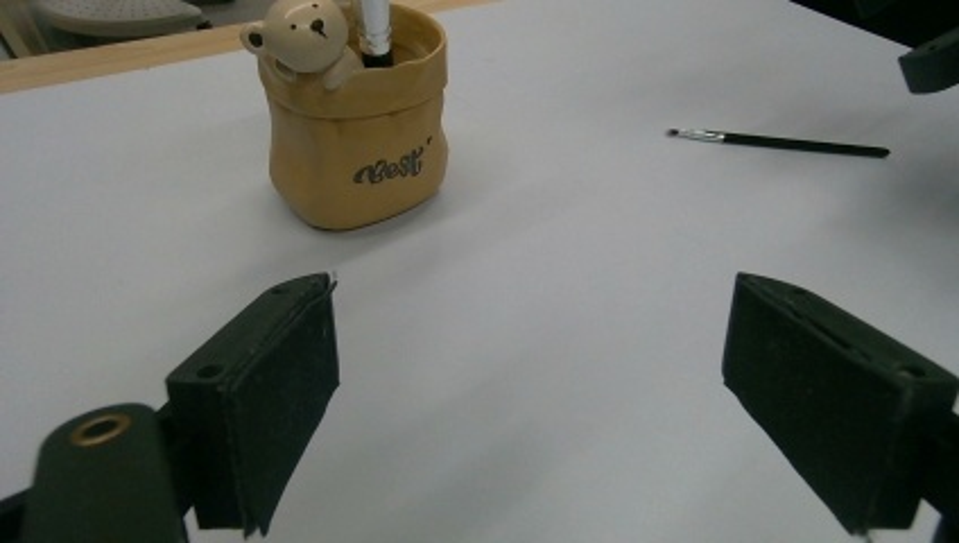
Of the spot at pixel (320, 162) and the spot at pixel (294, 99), the spot at pixel (294, 99) is higher.
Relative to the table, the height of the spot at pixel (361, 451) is 0.0 inches.
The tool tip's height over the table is 3.1 inches.
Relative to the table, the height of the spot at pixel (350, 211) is 0.6 inches.
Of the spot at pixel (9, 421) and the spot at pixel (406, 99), the spot at pixel (9, 421) is lower.
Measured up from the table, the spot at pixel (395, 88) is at 2.7 inches.
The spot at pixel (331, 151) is 1.8 inches above the table.
